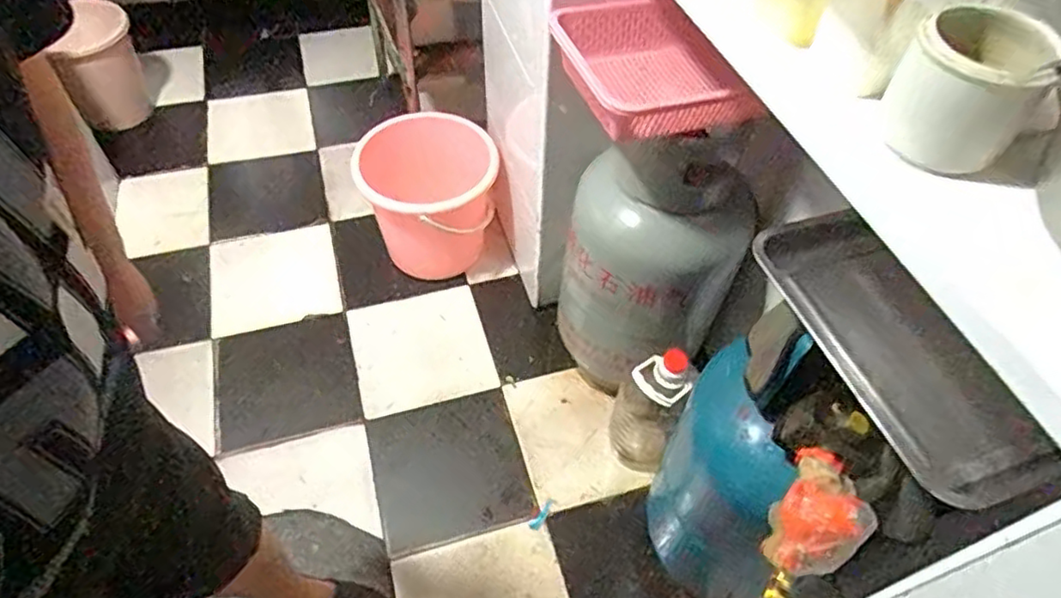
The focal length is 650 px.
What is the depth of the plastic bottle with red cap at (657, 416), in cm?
124.4
